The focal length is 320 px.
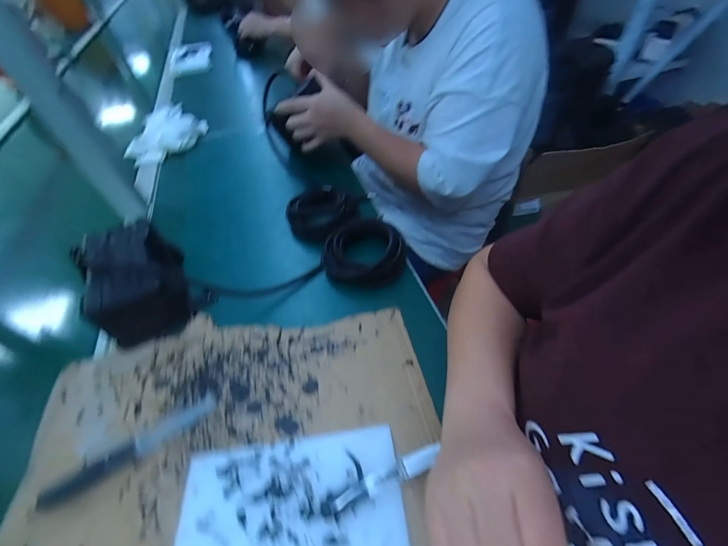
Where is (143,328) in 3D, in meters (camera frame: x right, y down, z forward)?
(-0.292, 0.073, 0.422)

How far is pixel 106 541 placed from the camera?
0.283 metres

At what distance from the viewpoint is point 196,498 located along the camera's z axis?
295mm

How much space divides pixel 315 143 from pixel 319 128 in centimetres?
3.0

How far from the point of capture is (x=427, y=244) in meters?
0.714

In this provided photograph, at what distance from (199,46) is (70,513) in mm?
1410

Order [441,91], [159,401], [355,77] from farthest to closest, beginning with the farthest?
[355,77]
[441,91]
[159,401]

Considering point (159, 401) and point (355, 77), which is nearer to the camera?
point (159, 401)

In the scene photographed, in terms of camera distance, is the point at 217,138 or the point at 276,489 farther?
the point at 217,138

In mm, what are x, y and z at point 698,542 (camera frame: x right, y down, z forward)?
(161, 130, 154)

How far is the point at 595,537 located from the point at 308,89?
63.0cm

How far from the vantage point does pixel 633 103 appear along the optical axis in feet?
4.005

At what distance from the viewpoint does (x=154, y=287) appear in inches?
15.39

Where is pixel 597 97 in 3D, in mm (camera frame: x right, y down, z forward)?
(818, -616, 1115)

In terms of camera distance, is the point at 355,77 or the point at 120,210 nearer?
the point at 120,210

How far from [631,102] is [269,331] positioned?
156.7 centimetres

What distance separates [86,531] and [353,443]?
0.251 meters

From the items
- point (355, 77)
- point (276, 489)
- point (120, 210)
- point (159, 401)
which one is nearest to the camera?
point (276, 489)

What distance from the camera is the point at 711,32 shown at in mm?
1109

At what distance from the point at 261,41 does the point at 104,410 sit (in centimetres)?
123.7

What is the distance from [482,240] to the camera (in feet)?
2.490

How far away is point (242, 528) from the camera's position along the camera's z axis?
27.9cm

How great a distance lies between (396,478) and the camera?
285mm
